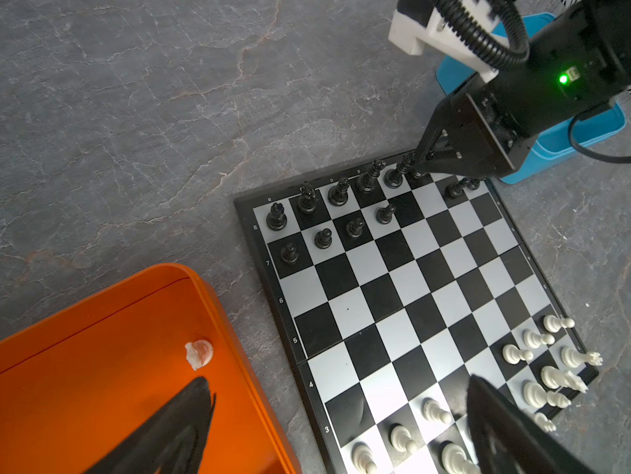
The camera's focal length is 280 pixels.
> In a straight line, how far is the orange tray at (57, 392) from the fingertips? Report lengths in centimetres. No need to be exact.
Distance is 22 centimetres.
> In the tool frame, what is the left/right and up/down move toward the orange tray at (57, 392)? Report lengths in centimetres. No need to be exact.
Go 19 centimetres to the left and 9 centimetres down.
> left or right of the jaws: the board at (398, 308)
Right.
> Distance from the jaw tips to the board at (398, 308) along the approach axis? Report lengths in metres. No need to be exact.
Roughly 0.13 metres.
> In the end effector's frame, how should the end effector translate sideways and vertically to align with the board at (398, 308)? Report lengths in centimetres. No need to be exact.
Aligning the claw with the board at (398, 308) in the end effector's frame takes 6 centimetres to the right and 8 centimetres down.
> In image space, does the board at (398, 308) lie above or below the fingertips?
In the picture, the board at (398, 308) is above the fingertips.
